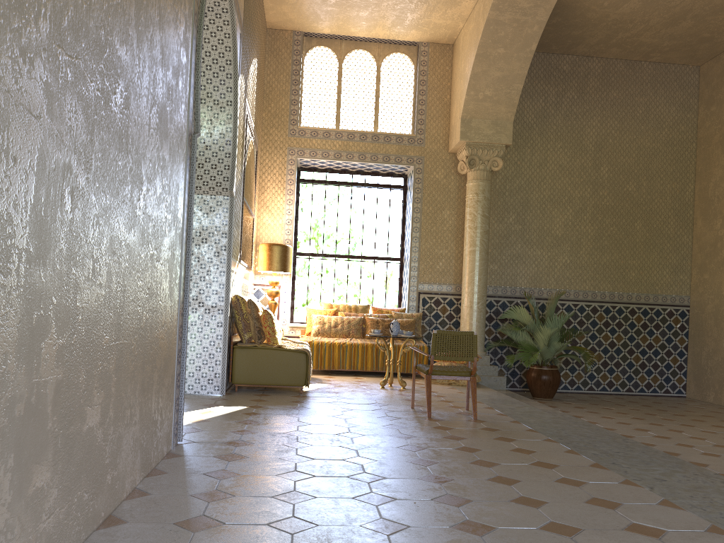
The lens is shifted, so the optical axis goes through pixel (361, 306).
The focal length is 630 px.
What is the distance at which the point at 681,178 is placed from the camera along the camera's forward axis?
1571 centimetres

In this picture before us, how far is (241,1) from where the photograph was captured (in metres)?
9.75

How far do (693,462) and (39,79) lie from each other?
8508 millimetres

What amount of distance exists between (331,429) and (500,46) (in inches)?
367

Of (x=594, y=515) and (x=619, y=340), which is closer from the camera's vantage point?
(x=594, y=515)

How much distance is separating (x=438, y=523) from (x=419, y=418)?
420 cm

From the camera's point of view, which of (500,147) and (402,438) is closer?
(402,438)

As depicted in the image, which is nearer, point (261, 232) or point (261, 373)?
point (261, 373)

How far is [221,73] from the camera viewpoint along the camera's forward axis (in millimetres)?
9435

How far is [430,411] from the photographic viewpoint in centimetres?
857

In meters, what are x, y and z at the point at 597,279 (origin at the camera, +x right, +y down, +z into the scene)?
(5.82, -0.66, 15.49)

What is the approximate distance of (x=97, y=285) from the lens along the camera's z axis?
363cm

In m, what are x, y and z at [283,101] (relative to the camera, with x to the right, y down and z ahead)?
(-1.85, -4.85, 14.81)

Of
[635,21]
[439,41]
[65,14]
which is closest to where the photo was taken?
[65,14]

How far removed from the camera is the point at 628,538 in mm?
4107

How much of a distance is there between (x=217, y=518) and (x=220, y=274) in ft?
19.9

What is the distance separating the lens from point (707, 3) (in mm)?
12695

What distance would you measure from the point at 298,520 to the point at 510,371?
11831 millimetres

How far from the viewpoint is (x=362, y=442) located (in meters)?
6.75

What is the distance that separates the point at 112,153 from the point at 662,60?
15655mm

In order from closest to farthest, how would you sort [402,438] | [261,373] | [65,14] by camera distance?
[65,14], [402,438], [261,373]

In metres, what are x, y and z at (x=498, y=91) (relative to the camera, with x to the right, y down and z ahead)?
(2.98, -4.70, 13.69)

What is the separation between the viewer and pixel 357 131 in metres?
15.0
